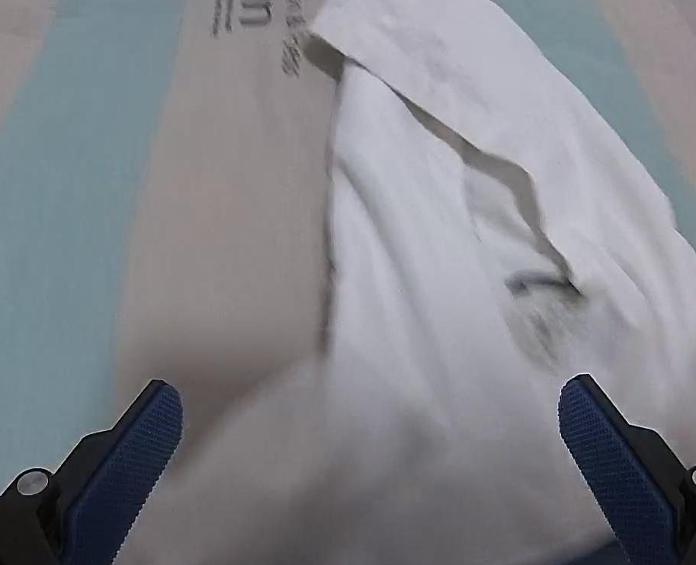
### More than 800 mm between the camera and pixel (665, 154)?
nope

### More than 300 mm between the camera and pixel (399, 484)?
nope

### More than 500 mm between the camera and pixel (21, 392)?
nope

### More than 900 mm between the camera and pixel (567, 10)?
nope

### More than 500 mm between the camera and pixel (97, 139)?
nope

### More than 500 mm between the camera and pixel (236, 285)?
nope

